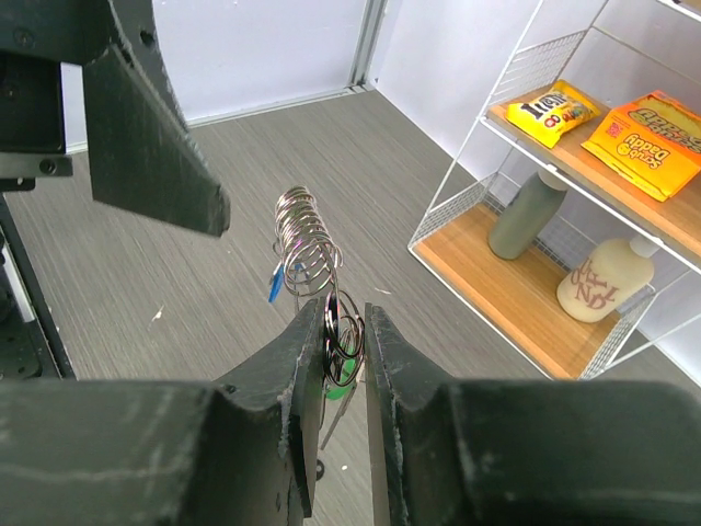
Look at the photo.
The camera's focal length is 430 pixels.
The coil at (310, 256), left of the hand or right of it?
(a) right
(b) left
b

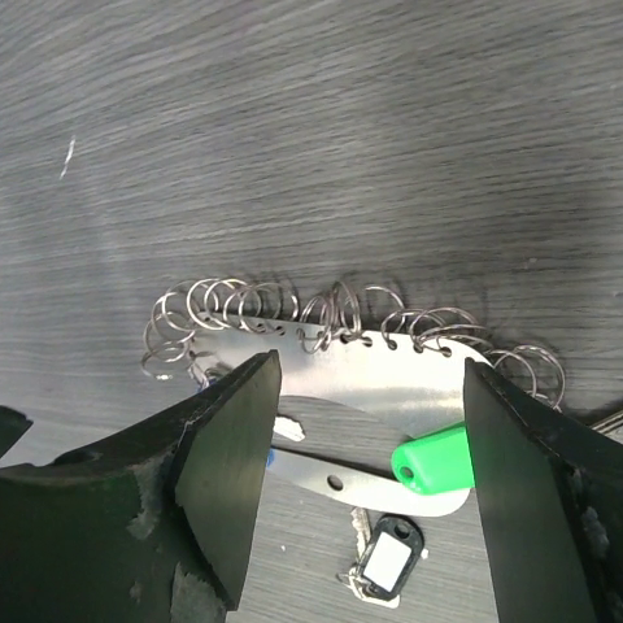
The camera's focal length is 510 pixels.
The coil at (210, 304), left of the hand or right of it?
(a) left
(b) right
a

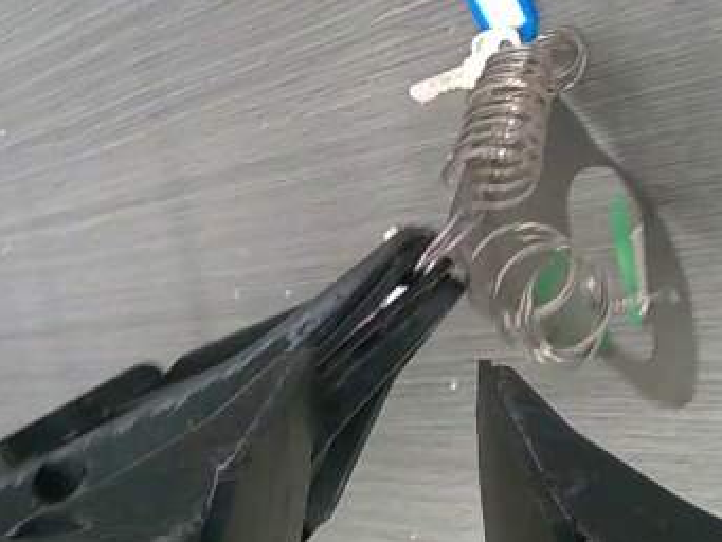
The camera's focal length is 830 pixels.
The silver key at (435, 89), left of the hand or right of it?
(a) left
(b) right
b

